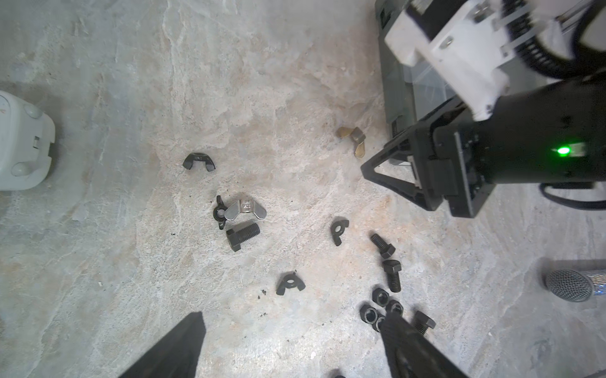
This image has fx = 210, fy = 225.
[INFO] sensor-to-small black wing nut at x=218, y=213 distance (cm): 27.8
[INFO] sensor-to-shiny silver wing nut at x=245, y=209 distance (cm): 27.2
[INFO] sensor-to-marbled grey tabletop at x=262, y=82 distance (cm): 32.0
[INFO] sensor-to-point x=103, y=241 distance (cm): 24.7
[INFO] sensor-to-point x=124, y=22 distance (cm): 28.9
